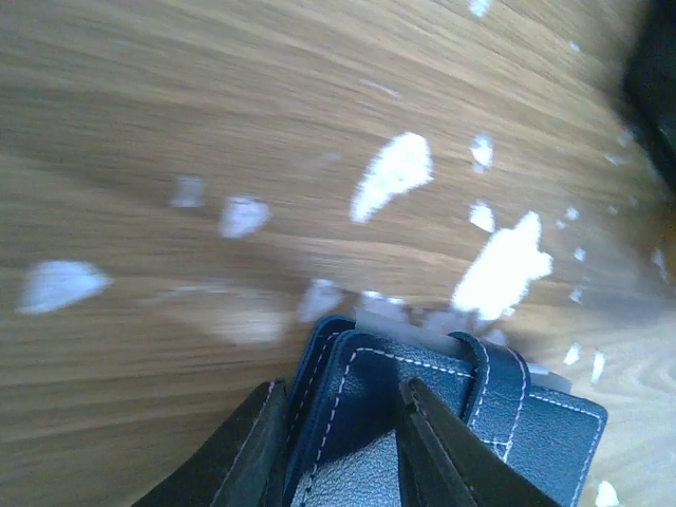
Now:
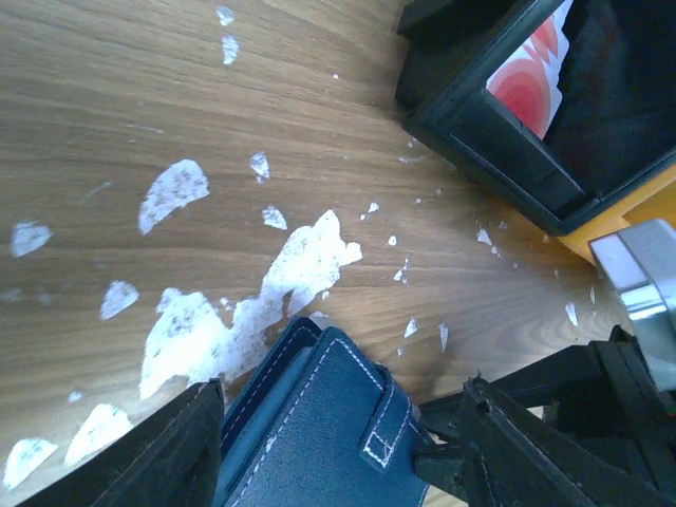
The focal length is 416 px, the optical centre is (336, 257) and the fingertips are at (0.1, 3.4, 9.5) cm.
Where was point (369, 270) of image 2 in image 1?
[553, 288]
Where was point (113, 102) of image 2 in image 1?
[355, 50]
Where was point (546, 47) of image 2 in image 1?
out of view
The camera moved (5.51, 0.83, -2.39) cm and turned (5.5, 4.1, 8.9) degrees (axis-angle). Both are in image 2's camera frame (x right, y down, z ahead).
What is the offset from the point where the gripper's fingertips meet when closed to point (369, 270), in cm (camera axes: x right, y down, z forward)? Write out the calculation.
In image 1: (553, 288)
Lens distortion: small
Corrected for the turn = (553, 288) rotated by (-5.5, -4.1, -8.9) degrees = (523, 296)
Parallax in x = 523 - 369 = 154 px
Pixels from centre = 523 - 336 = 187 px
Depth = (focal length * move right - pixels from centre * move ahead) / parallax = (416 * 5.51 - 187 * (-2.39)) / 154 = (2292.16 - (-446.93)) / 154 = 2739.09 / 154 = 17.8 cm
Right of the camera = (x - centre x) * depth / focal length = (369 - 336) * 17.8 / 416 = 1.4 cm
Down from the camera = (y - centre y) * depth / focal length = (270 - 257) * 17.8 / 416 = 0.6 cm
Offset = (right, down, depth) - fingertips = (1.4, 0.6, 17.8) - (0.1, 3.4, 9.5) = (1.3, -2.8, 8.3) cm
If I closed now, would that point be between the fingertips? no
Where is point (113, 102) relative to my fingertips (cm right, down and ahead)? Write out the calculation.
In image 1: (355, 50)
Lens distortion: small
Corrected for the turn = (355, 50) rotated by (-5.5, -4.1, -8.9) degrees = (297, 99)
Parallax in x = 297 - 113 = 184 px
Pixels from centre = 297 - 336 = -39 px
Depth = (focal length * move right - pixels from centre * move ahead) / parallax = (416 * 5.51 - (-39) * (-2.39)) / 184 = (2292.16 - 93.21) / 184 = 2198.95 / 184 = 12.0 cm
Right of the camera = (x - centre x) * depth / focal length = (113 - 336) * 12.0 / 416 = -6.4 cm
Down from the camera = (y - centre y) * depth / focal length = (102 - 257) * 12.0 / 416 = -4.5 cm
Offset = (right, down, depth) - fingertips = (-6.4, -4.5, 12.0) - (0.1, 3.4, 9.5) = (-6.5, -7.9, 2.5) cm
If I closed now, would that point be between the fingertips? no
